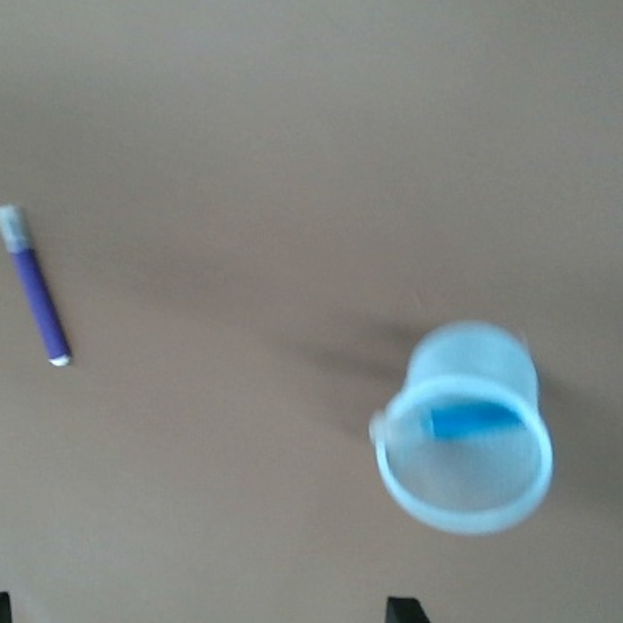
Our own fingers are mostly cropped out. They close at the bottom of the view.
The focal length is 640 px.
Compared with the fingertips, the marker located at <469, 420> sits off to the side by 15 cm right.
Measured along the approach axis, the fingertips are short of the marker located at <469, 420> by 23 cm.
